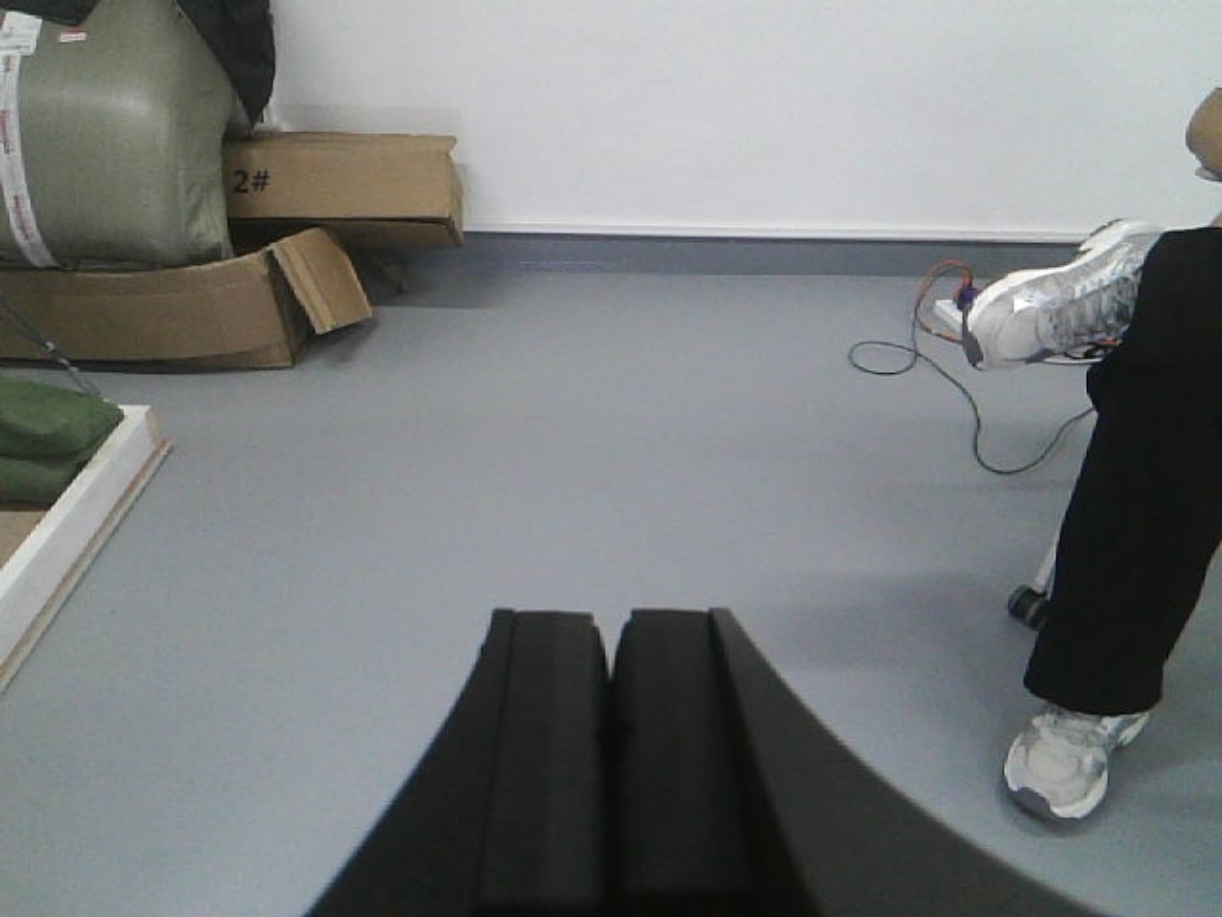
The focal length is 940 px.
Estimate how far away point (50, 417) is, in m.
1.58
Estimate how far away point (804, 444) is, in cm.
186.6
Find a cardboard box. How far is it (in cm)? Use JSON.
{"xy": [379, 190], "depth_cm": 214.9}
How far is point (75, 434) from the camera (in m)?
1.58
